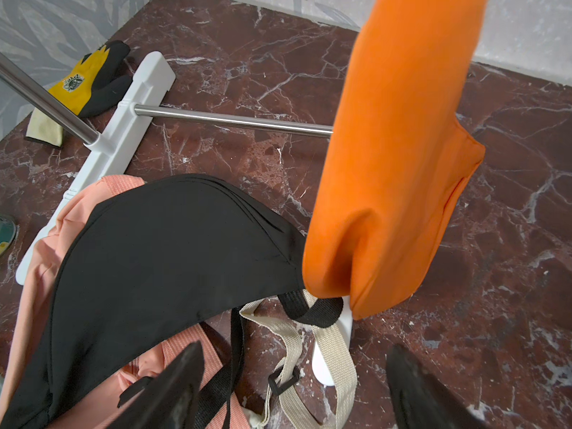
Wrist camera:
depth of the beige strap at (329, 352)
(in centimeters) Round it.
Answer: 22 centimeters
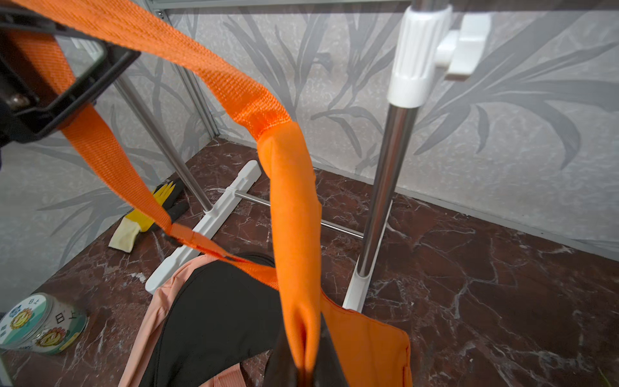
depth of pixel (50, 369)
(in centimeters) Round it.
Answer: 41 centimeters
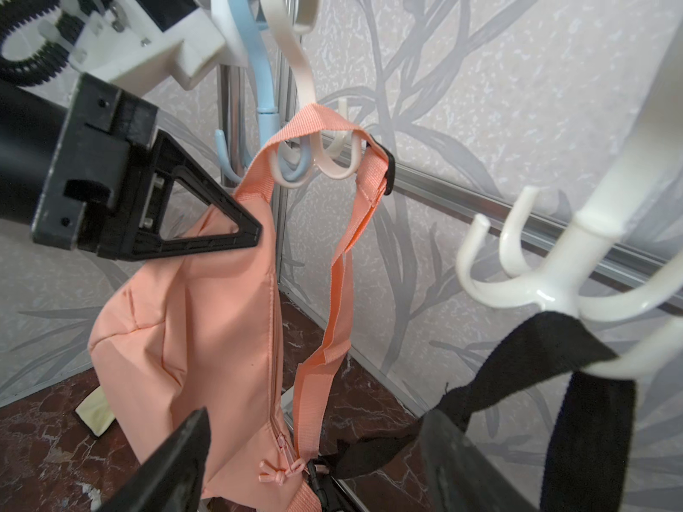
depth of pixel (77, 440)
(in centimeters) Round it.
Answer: 40 centimeters
